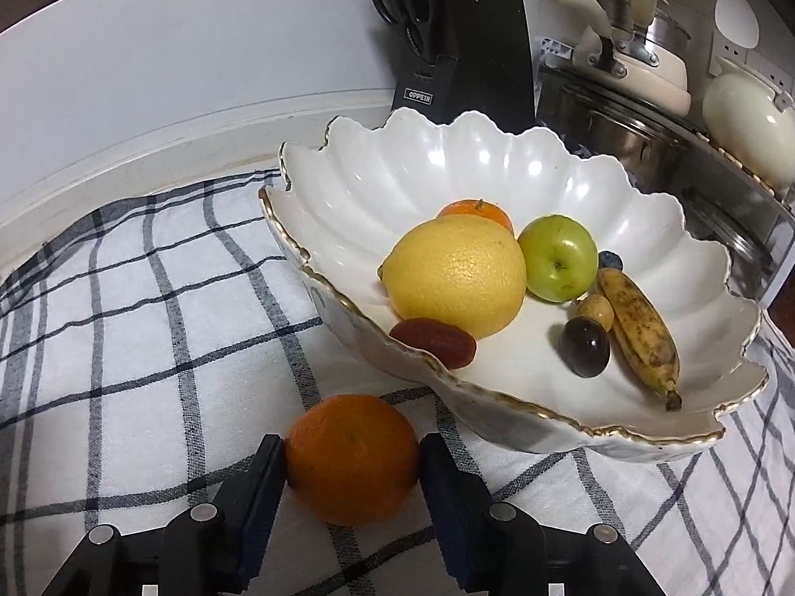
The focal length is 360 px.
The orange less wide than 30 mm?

no

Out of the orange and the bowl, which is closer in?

Depth-wise, of the orange and the bowl, the nearer is the orange.

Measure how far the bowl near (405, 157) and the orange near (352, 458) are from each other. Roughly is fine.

The estimated distance from the orange to the bowl is 226 mm.

